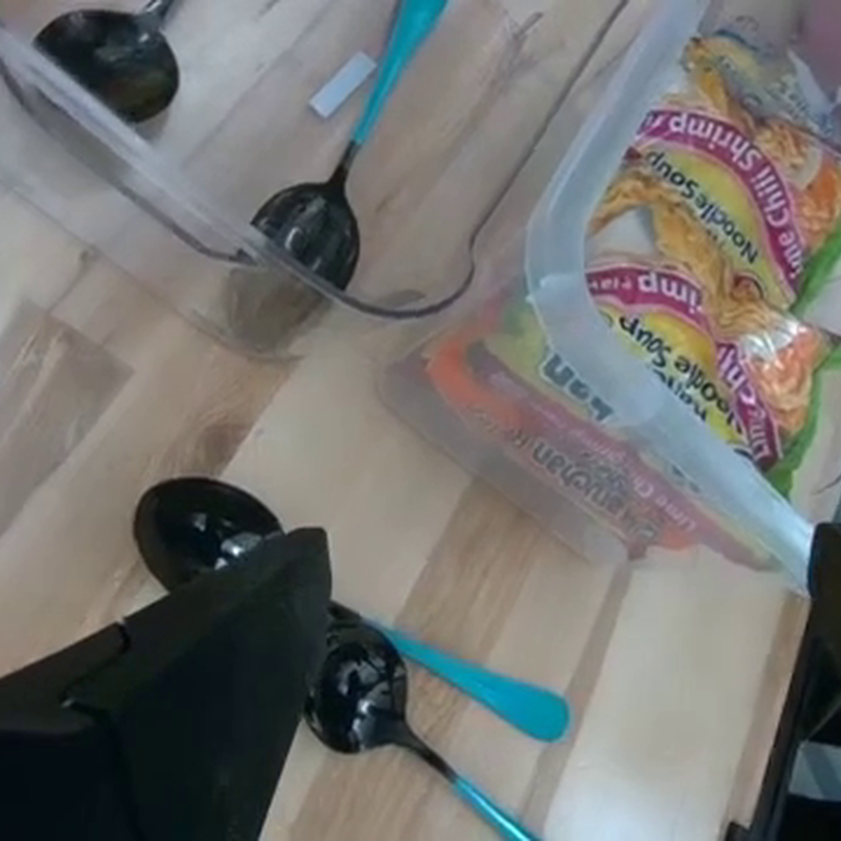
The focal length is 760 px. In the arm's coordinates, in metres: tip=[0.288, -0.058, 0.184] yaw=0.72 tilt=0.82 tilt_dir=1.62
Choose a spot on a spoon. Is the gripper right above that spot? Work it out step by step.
Spoon: pixel (356, 699)
Where the gripper would land: (238, 601)
Gap right in the picture ~ 0.038 m
Gap up in the picture ~ -0.034 m
Picture right, in the arm's axes = (cos(yaw), sin(yaw)) = (cos(0.72), sin(0.72)) = (0.752, 0.659)
Picture up, in the arm's axes = (-sin(yaw), cos(yaw)) = (-0.659, 0.752)
Move = gap right * picture right + gap up * picture up = 0.038 * (0.752, 0.659) + (-0.034) * (-0.659, 0.752) = (0.051, -0.001) m
New position = tip + move = (0.288, -0.058) + (0.051, -0.001) = (0.339, -0.059) m
Length of the move = sqrt(0.051**2 + (-0.001)**2) = 0.051 m
Lined up (within 0.02 m)? 0.051 >= 0.02, so no
